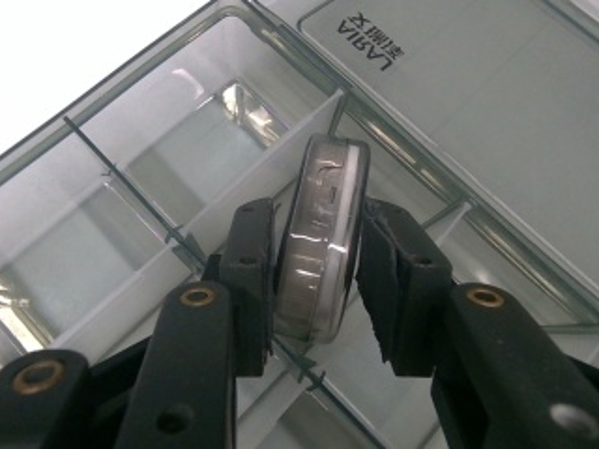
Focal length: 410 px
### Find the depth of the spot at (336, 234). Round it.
About 9 cm.

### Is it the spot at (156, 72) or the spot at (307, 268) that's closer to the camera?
The spot at (307, 268).

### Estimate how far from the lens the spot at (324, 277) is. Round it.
About 9 cm.

